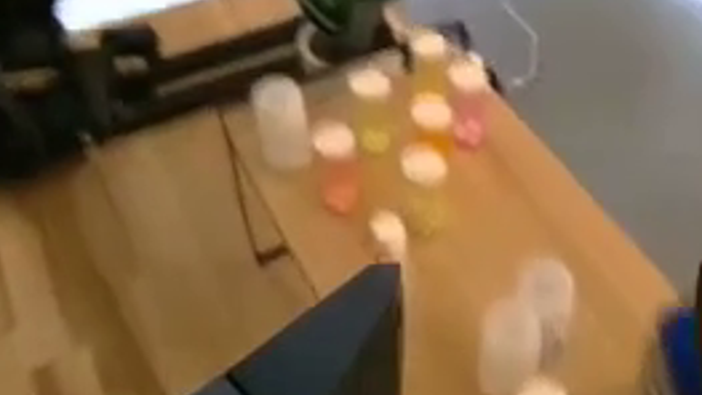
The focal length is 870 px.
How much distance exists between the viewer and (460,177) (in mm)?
613

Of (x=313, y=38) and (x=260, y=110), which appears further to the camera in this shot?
(x=313, y=38)

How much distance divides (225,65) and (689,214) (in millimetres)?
1279

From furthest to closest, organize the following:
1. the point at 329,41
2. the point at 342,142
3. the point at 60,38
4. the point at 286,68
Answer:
the point at 286,68, the point at 329,41, the point at 60,38, the point at 342,142

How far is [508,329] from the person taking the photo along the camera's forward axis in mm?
498

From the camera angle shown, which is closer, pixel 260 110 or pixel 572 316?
pixel 572 316

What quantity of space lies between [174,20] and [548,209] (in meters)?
0.571

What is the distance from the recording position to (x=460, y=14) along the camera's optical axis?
241.6 cm

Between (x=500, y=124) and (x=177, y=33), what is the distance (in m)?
0.473

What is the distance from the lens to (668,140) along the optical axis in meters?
2.007

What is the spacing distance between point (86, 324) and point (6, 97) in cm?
20.8

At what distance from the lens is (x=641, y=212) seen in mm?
1862

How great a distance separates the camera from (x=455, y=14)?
2.418 m

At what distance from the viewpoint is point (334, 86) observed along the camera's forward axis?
694 millimetres

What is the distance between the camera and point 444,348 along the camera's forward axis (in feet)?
1.709

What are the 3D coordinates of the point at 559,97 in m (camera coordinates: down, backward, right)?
(-0.254, -2.142, 0.533)

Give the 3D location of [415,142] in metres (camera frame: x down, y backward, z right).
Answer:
(-0.040, -0.631, 0.049)

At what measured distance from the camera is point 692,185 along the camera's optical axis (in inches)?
74.79

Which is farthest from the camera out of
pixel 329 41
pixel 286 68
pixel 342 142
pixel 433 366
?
pixel 286 68

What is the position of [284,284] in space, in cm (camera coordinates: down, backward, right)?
(7.2, -74.6, -5.2)

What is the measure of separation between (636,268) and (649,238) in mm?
1344

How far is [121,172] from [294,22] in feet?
0.820
